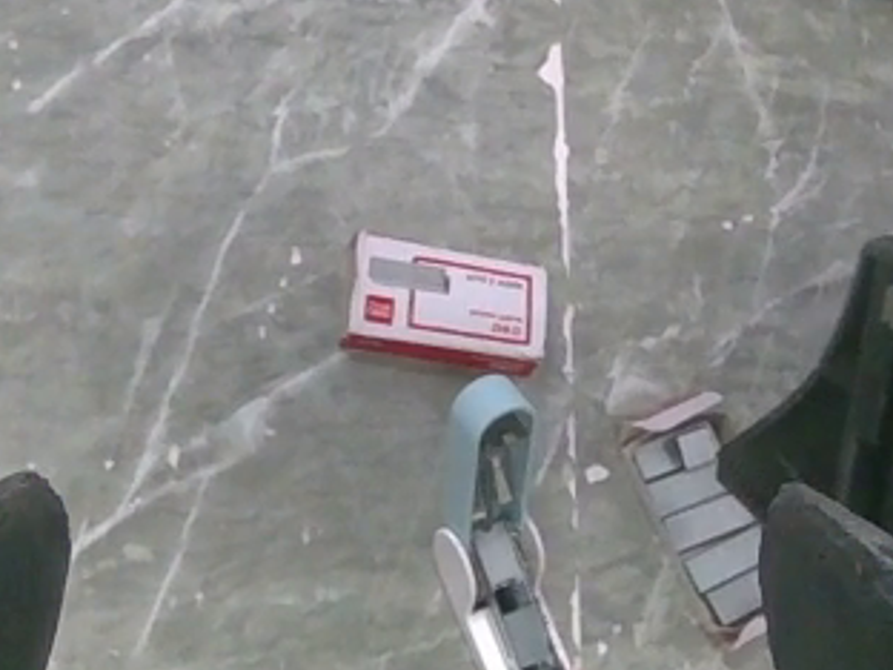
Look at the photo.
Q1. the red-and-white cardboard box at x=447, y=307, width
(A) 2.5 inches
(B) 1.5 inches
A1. (B) 1.5 inches

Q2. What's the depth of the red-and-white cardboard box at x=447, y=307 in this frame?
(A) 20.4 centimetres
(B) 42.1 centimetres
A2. (B) 42.1 centimetres

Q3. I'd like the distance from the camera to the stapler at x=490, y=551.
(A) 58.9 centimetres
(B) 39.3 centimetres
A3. (B) 39.3 centimetres

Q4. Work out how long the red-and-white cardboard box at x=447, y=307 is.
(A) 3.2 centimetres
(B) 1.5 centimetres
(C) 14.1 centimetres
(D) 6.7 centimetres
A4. (D) 6.7 centimetres

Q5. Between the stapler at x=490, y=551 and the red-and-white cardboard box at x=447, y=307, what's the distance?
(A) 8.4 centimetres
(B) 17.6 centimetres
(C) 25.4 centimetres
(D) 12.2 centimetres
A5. (A) 8.4 centimetres

